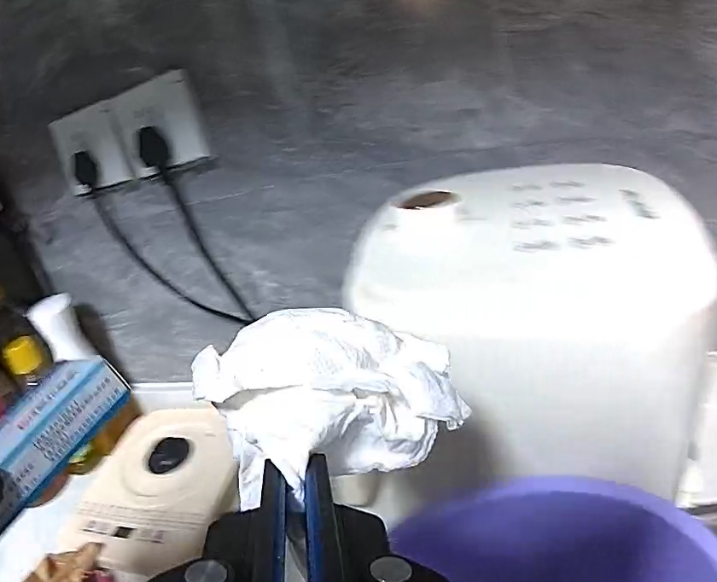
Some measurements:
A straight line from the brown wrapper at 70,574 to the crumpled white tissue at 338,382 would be 42.9 cm long.
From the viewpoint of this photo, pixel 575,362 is 20.9 cm away.
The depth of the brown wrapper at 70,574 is 37.7 cm.
